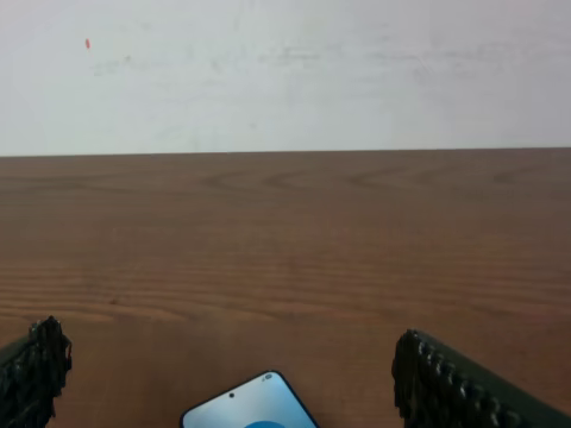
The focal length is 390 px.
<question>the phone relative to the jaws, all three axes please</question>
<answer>2.0 centimeters to the right / 14.7 centimeters down / 9.7 centimeters forward</answer>
